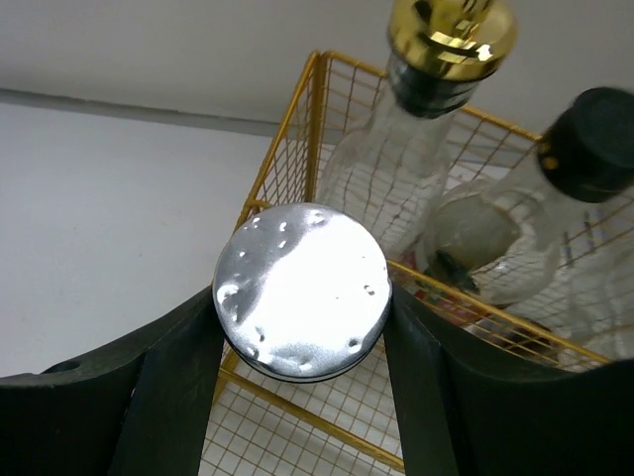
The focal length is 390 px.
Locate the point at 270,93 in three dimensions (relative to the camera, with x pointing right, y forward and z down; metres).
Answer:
(-0.054, 0.436, -0.164)

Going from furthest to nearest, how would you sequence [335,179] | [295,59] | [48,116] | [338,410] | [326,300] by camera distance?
[48,116] > [295,59] > [338,410] > [335,179] > [326,300]

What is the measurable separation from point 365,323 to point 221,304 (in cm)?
4.4

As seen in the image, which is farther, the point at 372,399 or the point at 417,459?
the point at 372,399

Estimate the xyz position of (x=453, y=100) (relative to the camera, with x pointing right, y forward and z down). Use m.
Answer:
(0.041, 0.119, -0.043)

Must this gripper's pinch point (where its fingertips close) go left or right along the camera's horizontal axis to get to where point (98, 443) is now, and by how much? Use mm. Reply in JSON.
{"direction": "left", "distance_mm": 31}

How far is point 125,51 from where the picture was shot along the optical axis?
15.75 inches

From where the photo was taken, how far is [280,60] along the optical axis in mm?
396

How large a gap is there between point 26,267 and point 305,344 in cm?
37.9

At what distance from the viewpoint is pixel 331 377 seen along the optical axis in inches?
4.71

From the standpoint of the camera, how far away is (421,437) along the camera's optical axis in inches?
3.75

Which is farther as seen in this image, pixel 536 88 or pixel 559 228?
pixel 536 88

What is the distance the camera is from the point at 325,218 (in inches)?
5.08

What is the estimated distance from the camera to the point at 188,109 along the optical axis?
1.536 ft

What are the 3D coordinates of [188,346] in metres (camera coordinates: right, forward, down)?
(-0.035, 0.105, 0.028)

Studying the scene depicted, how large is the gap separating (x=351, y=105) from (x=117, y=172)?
26.7 centimetres

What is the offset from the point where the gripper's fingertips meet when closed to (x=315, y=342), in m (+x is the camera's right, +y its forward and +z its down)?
(0.004, -0.030, 0.012)

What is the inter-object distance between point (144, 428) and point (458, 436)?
61 millimetres

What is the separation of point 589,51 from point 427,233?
1.033 feet

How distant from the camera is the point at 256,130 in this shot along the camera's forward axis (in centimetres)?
45.8

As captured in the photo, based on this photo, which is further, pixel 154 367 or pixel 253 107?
pixel 253 107

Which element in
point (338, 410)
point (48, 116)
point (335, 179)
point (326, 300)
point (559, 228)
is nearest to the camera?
point (326, 300)

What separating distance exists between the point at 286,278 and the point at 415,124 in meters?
0.068

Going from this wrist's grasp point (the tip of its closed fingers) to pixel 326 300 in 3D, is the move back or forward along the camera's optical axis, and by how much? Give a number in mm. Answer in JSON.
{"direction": "back", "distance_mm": 27}

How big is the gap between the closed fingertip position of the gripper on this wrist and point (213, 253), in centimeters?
26.4

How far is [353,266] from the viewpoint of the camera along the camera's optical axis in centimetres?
12.5

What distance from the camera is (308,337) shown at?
119 mm
